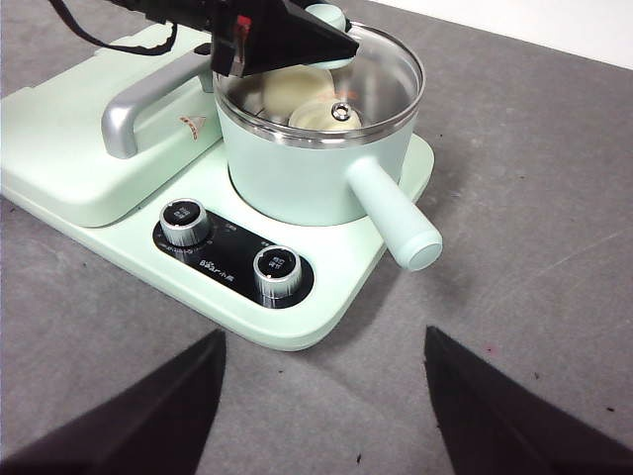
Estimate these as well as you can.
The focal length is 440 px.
How far ahead, along the approach direction, is the pot seen at (297, 179) from the gripper fingers? Give it in mm. Answer in a sentence. Only counting the approach direction, the pot seen at (297, 179) is forward of the fingertip plane by 206 millimeters.
Do we move right or left to line up with the pot seen at (297, 179)? Answer in a sentence. Aligning the TCP with the pot seen at (297, 179) requires a shift to the left.
